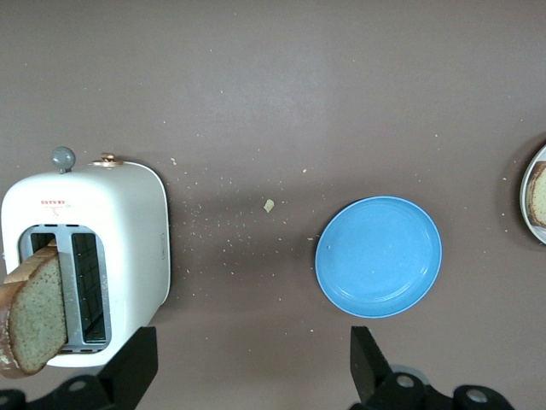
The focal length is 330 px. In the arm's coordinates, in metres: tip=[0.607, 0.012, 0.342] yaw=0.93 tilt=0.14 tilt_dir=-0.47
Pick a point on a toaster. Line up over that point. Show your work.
Toaster: at (103, 211)
Spot straight below the gripper: (263, 197)
Gap right in the image ≈ -0.163 m
Gap up in the image ≈ 0.022 m, after correcting for the viewing angle (in raw pixels, the point is below the landing spot)
Image right, in the arm's axes = (cos(yaw), sin(yaw)) = (cos(0.93), sin(0.93)) = (0.598, 0.802)
Image up, in the arm's axes = (-sin(yaw), cos(yaw)) = (-0.802, 0.598)
Move = gap right × image right + gap up × image up = -0.163 × (0.598, 0.802) + 0.022 × (-0.802, 0.598) = (-0.115, -0.118) m
Target = tip + move = (0.607, 0.012) + (-0.115, -0.118) = (0.492, -0.106) m
Distance to move = √((-0.115)² + (-0.118)²) = 0.165 m
Already lined up (within 0.02 m)? 0.165 ≥ 0.02, so no
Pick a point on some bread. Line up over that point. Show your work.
Bread: at (32, 324)
Spot straight below the gripper: (263, 197)
Gap right in the image ≈ -0.220 m
Gap up in the image ≈ -0.076 m
Image right, in the arm's axes = (cos(yaw), sin(yaw)) = (cos(0.93), sin(0.93)) = (0.598, 0.802)
Image up, in the arm's axes = (-sin(yaw), cos(yaw)) = (-0.802, 0.598)
Move = gap right × image right + gap up × image up = -0.220 × (0.598, 0.802) + (-0.076) × (-0.802, 0.598) = (-0.071, -0.222) m
Target = tip + move = (0.607, 0.012) + (-0.071, -0.222) = (0.536, -0.210) m
Distance to move = √((-0.071)² + (-0.222)²) = 0.233 m
Already lined up (within 0.02 m)? 0.233 ≥ 0.02, so no
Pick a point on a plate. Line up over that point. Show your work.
Plate: at (378, 258)
Spot straight below the gripper: (263, 197)
Gap right in the image ≈ 0.180 m
Gap up in the image ≈ -0.102 m
Image right, in the arm's axes = (cos(yaw), sin(yaw)) = (cos(0.93), sin(0.93)) = (0.598, 0.802)
Image up, in the arm's axes = (-sin(yaw), cos(yaw)) = (-0.802, 0.598)
Move = gap right × image right + gap up × image up = 0.180 × (0.598, 0.802) + (-0.102) × (-0.802, 0.598) = (0.189, 0.083) m
Target = tip + move = (0.607, 0.012) + (0.189, 0.083) = (0.796, 0.095) m
Distance to move = √(0.189² + 0.083²) = 0.206 m
Already lined up (within 0.02 m)? 0.206 ≥ 0.02, so no
